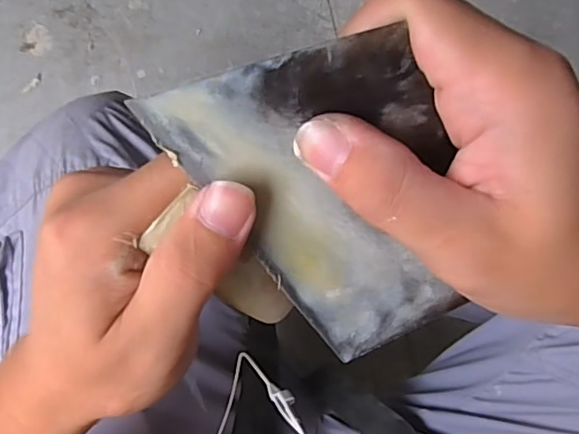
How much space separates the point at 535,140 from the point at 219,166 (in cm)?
8.8

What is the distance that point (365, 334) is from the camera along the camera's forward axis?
0.214 m

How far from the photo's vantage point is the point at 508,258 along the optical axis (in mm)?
149

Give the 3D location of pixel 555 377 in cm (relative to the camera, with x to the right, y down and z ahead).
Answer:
(16.8, 10.1, 33.5)

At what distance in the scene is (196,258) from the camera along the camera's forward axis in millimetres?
157

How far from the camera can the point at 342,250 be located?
0.188m

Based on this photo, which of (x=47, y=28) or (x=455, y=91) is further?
(x=47, y=28)

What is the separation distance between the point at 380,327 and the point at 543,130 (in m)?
0.106

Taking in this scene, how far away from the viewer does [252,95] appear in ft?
0.487

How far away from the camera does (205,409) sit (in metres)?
0.368

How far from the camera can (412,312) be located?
211 mm

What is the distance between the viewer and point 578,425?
325mm

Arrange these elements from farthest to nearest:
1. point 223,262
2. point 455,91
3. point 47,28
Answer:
point 47,28 > point 223,262 > point 455,91

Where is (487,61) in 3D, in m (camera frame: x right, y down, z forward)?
(0.050, -0.039, 0.135)

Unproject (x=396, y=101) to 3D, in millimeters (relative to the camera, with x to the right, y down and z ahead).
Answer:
(31, -34, 155)

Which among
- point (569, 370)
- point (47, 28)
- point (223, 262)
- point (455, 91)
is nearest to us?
point (455, 91)

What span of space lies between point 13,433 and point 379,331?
0.149 meters

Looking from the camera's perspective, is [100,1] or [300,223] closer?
[300,223]

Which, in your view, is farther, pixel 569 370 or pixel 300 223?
pixel 569 370

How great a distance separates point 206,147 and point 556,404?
0.970 feet

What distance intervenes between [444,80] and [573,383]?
0.266 m

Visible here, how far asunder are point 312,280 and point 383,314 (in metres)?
0.037

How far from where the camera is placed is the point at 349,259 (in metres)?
0.191
